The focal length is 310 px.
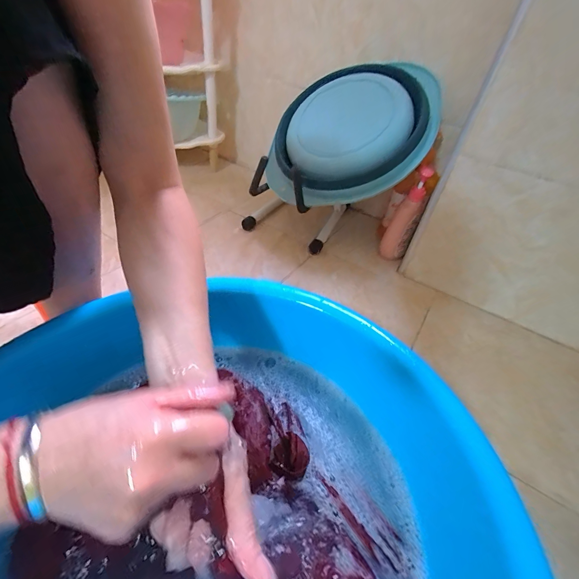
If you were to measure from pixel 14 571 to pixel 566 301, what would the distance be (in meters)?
0.859

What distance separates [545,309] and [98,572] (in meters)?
0.793

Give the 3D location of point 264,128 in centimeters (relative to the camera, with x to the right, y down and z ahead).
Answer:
(-8.1, -52.7, 99.6)

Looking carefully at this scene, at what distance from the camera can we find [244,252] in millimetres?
765

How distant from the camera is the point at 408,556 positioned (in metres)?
0.297

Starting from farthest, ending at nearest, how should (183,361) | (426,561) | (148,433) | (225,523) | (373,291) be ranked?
(373,291), (426,561), (183,361), (225,523), (148,433)

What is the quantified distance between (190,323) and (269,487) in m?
0.182

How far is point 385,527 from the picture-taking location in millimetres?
312

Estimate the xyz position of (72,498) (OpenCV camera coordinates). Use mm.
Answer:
(-126, 121, 177)

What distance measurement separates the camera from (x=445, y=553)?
0.282 m

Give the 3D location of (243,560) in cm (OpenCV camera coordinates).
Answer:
(-3.1, 18.7, 21.0)

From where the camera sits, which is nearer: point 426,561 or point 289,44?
point 426,561

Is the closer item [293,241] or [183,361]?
[183,361]

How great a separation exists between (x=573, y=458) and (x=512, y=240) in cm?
35.6

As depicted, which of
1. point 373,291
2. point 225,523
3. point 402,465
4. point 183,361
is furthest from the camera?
point 373,291

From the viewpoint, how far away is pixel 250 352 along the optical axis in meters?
0.443

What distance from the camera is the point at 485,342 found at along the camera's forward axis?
603 millimetres

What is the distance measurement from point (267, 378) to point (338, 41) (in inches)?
32.06

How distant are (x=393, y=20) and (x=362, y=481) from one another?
894 millimetres

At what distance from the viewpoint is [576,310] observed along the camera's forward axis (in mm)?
580

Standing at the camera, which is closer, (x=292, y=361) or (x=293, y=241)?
(x=292, y=361)

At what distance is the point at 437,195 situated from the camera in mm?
628

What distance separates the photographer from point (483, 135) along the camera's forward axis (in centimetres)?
51.6
